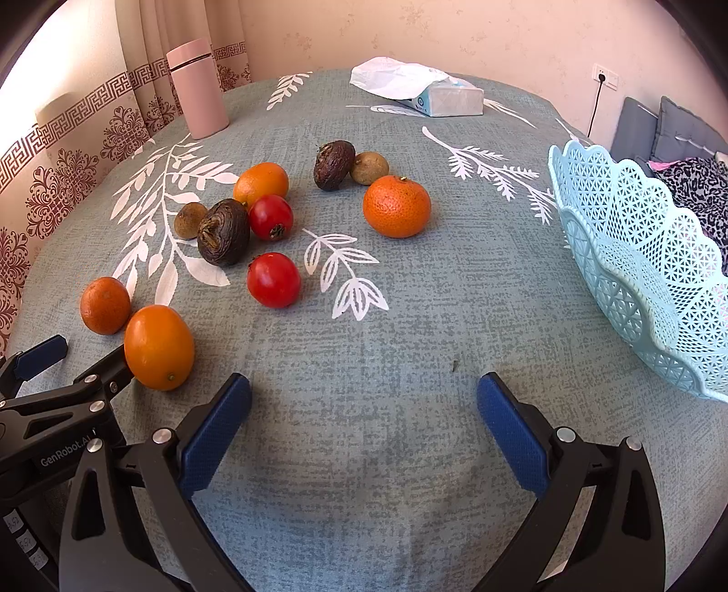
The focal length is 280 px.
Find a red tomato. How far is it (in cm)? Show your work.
Location: (274, 278)
Edges: (273, 252), (273, 307)
Apparent size = 307 − 252 = 55 px
Actual size ≈ 2.7 cm
Distance from the camera = focal length × actual size / apparent size = 280 × 2.7 / 55 = 13.7 cm
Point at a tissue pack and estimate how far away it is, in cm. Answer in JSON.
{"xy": [448, 97], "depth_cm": 26.7}
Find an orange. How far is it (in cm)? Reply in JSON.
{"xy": [158, 340], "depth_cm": 9.6}
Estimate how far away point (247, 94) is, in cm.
40.0
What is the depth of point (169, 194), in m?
0.220
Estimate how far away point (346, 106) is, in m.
0.319
